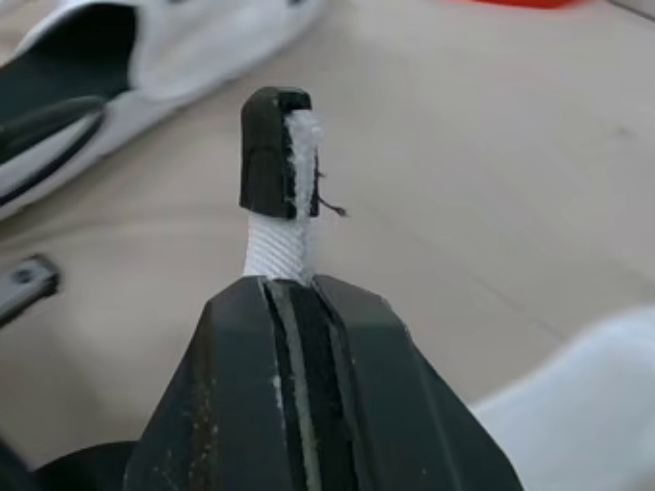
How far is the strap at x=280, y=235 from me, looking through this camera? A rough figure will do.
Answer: 9 centimetres
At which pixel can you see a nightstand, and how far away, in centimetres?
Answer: Not in this picture
